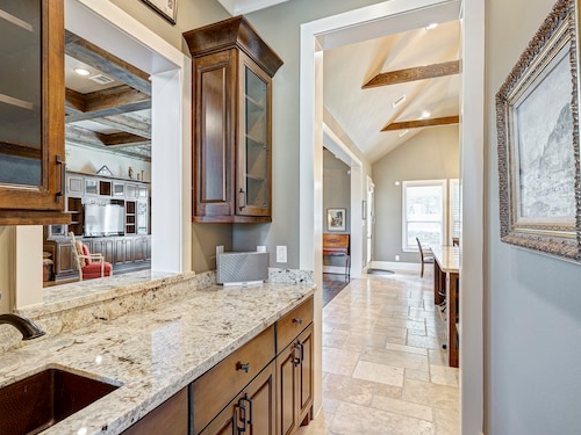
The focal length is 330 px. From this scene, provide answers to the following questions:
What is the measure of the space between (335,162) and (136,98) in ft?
17.6

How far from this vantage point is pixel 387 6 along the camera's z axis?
214cm

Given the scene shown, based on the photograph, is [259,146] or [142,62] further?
[259,146]

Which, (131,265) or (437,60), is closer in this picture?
(437,60)

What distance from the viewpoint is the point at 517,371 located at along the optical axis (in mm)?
1424

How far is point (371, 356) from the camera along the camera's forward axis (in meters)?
3.38

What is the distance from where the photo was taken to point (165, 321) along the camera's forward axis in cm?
140

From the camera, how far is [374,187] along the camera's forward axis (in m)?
9.49

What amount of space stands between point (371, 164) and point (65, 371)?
919 cm

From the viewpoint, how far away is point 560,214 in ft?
3.37

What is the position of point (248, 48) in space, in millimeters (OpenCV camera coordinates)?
(-269, -1036, 2009)

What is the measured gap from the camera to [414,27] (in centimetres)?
230

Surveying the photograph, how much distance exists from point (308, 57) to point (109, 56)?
144 centimetres

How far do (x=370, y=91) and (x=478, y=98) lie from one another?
340cm

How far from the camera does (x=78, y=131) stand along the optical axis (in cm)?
617

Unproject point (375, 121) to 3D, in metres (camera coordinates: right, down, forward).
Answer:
(1.60, -1.84, 6.54)

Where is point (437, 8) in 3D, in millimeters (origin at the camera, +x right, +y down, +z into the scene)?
(868, -1254, 2093)

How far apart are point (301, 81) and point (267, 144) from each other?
19.1 inches

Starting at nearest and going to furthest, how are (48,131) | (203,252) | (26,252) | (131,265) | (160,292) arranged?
1. (48,131)
2. (26,252)
3. (160,292)
4. (203,252)
5. (131,265)

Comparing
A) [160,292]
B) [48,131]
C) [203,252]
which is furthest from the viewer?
[203,252]

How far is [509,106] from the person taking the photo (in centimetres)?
150

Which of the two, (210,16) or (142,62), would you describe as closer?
(142,62)

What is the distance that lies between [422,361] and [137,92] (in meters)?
4.37
